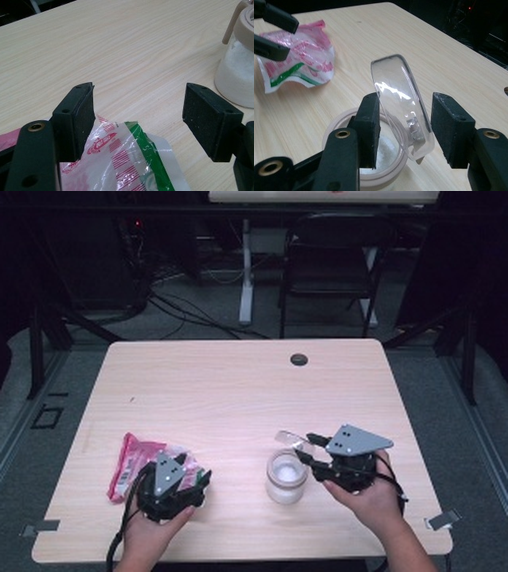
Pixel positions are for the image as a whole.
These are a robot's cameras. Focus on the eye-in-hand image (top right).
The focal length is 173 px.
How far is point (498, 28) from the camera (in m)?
1.913
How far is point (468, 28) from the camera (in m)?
1.803
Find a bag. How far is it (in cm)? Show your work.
Pixel: (301, 56)
Edge pixels: (259, 66), (333, 49)
Span in pixels = sqrt((333 - 259)**2 + (66 - 49)**2) = 76 px
Physical span ~ 12.5 cm
Depth = focal length * physical span / span in pixels = 173 * 12.5 / 76 = 28.5 cm
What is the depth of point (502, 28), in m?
1.847
